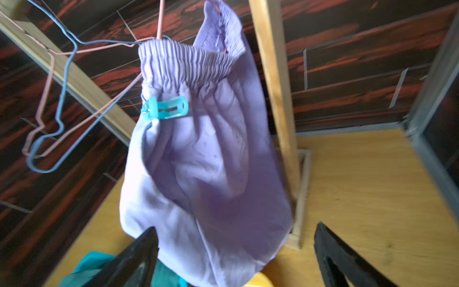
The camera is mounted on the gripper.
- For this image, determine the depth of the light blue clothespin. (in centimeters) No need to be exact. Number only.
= 14
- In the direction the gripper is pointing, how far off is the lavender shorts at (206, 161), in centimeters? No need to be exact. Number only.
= 8
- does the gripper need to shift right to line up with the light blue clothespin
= no
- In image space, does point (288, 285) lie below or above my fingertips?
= below
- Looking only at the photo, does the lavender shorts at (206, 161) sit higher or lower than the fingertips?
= higher
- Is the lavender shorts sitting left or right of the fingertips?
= left
